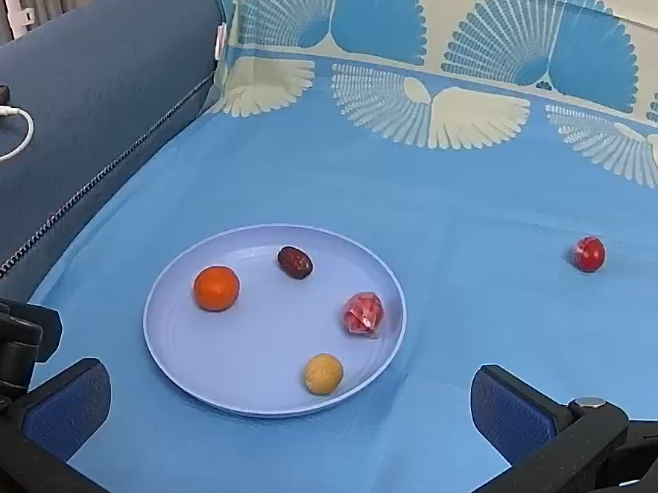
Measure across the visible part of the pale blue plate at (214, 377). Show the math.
True size ≈ 19.5 cm
Edge pixels: (142, 321), (405, 321)
Size in pixels = 405 - 142 = 263 px
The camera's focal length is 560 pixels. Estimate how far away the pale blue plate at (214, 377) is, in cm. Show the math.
Distance = focal length * true size / size in pixels = 560 * 19.5 / 263 = 41.5 cm
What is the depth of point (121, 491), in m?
0.316
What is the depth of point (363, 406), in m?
0.363
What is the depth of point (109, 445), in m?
0.343
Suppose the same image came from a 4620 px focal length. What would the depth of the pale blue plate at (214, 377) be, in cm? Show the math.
Distance = focal length * true size / size in pixels = 4620 * 19.5 / 263 = 342.5 cm
